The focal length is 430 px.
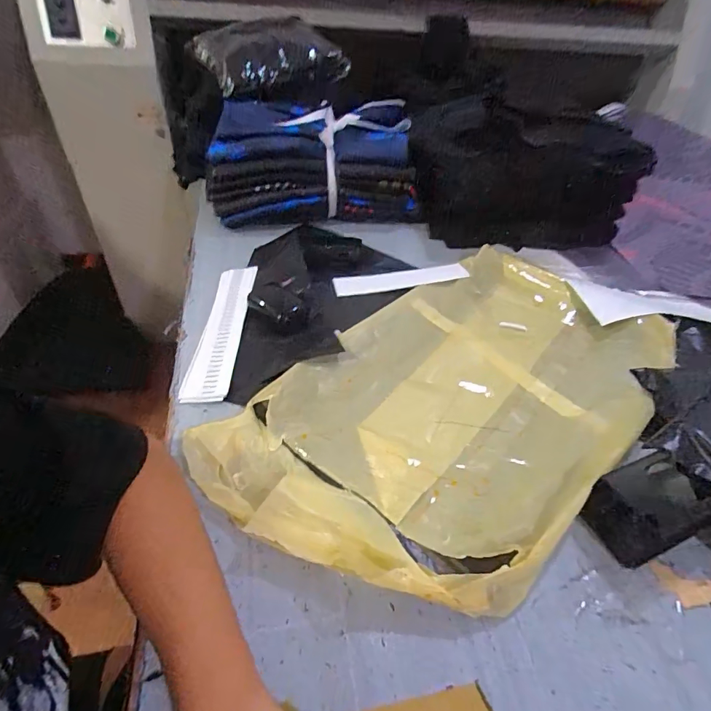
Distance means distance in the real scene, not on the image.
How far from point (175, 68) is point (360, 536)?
3.635 feet

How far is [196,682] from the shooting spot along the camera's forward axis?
259 mm

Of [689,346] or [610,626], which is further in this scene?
[689,346]

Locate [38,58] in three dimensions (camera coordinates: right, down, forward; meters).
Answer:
(-0.776, -0.726, 1.058)

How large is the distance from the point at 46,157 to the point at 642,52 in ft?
6.24

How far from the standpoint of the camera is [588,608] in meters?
0.33

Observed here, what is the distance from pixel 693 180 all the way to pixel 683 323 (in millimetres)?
563

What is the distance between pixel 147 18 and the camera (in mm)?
1033

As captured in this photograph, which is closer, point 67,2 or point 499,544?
point 499,544

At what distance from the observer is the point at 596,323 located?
57.6cm

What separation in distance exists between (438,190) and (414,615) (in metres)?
0.61

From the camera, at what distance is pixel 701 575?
1.163ft

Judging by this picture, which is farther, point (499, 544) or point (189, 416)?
point (189, 416)

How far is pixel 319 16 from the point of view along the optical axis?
1105 millimetres

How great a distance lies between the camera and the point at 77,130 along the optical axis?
1.15 m

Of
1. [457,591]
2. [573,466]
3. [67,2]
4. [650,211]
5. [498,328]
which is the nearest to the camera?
[457,591]

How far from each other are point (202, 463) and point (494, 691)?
0.909 feet

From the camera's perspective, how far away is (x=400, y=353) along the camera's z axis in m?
0.52

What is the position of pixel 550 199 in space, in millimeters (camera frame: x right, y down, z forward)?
(307, -247, 683)

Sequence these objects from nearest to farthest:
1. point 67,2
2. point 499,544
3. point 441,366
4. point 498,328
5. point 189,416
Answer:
point 499,544
point 189,416
point 441,366
point 498,328
point 67,2

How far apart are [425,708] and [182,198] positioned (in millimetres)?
1230

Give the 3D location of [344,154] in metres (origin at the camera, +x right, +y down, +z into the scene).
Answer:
(-0.017, -0.331, 0.710)

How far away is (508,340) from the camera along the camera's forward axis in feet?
1.80
